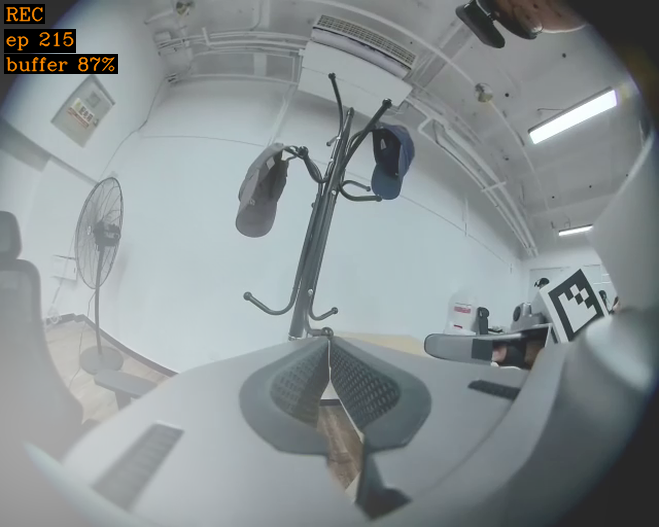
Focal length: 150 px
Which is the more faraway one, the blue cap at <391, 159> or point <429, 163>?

Point <429, 163>.

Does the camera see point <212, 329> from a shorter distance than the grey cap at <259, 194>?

No.

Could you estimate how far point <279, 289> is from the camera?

3.8 feet.

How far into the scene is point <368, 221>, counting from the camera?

4.6 feet.

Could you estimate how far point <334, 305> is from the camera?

4.2 feet.

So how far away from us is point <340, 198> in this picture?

4.4 feet.

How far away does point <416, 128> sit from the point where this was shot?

4.4 feet.

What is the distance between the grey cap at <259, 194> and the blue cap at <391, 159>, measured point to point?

1.5 feet.

